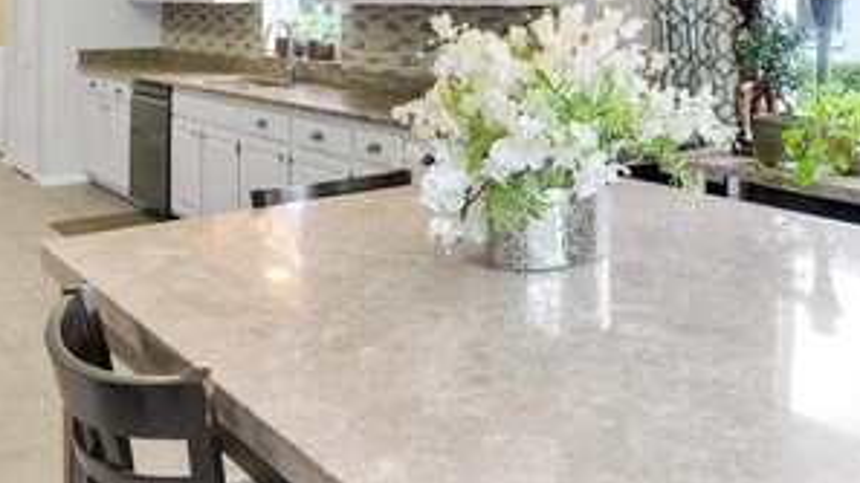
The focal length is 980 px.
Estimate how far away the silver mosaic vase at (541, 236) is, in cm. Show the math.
Opposite edges: (488, 234), (609, 230)
Actual size ≈ 21.5 cm
Size in pixels = √((609 - 488)² + (234 - 230)²) = 121 px
Depth = focal length · actual size / size in pixels = 980 · 21.5 / 121 = 174.1 cm
